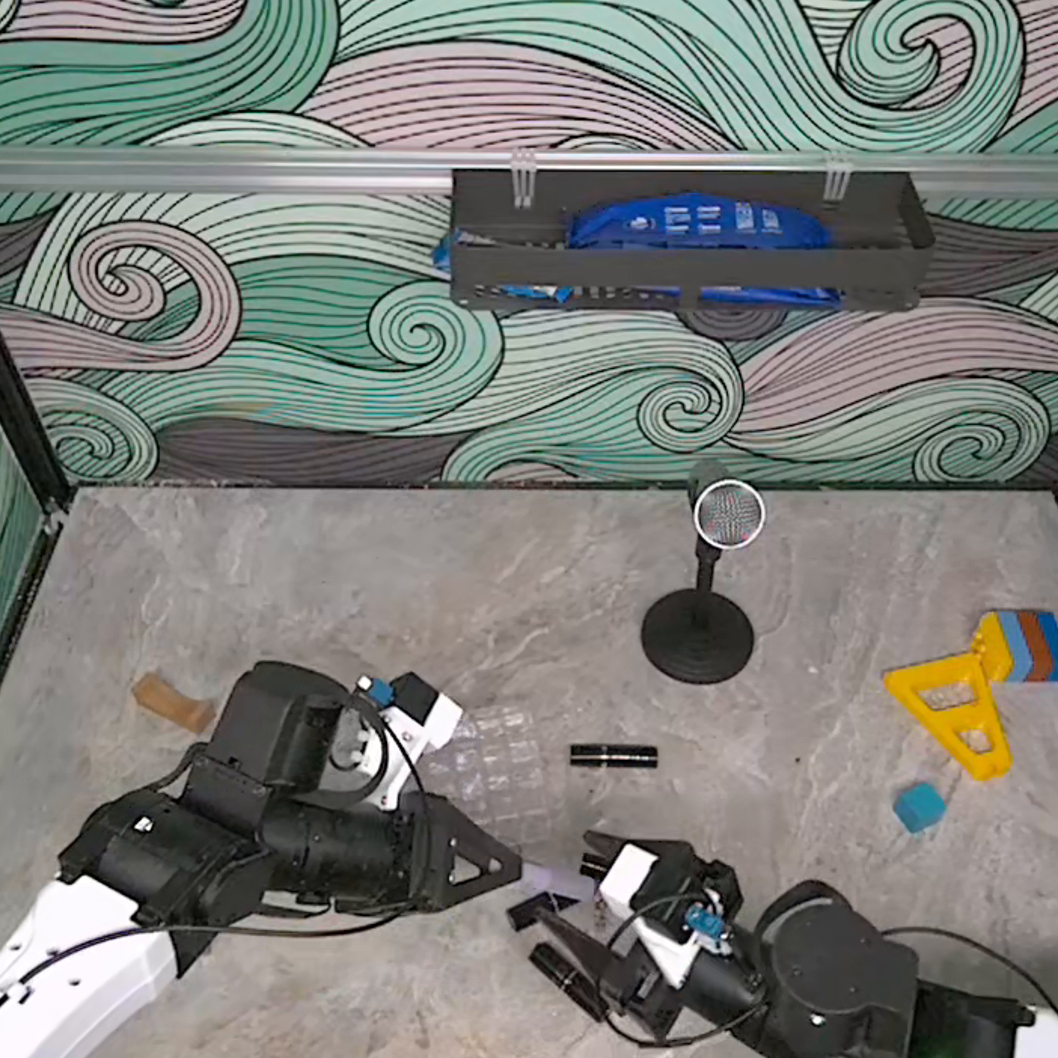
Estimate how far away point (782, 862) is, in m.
0.945
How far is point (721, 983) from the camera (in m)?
0.618
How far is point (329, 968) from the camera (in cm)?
89.1
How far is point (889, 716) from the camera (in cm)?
104.5
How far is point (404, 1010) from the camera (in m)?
0.863
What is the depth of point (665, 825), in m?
0.991
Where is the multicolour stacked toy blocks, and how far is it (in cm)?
(1036, 647), 107.0 cm
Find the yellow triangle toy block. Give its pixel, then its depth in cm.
(956, 697), 106.5 cm
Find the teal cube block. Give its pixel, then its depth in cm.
(920, 808), 97.2 cm
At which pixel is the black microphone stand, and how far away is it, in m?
(698, 635), 1.092 m
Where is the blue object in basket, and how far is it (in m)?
(648, 223), 0.945 m
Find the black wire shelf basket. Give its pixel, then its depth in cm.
(535, 240), 95.9 cm
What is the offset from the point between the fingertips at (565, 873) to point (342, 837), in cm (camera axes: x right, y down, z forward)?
-13.1, -4.0, -7.1
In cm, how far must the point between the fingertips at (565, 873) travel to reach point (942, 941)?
22.9
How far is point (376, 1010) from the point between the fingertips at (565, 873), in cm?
26.5
